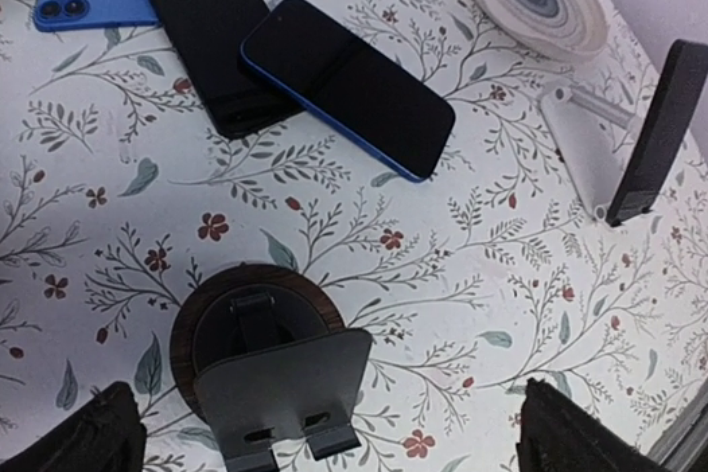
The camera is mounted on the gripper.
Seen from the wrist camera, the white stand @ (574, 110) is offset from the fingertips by 8 in right.
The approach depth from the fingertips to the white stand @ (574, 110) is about 12 in.
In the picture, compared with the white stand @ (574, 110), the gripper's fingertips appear lower.
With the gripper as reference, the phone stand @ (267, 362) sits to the left.
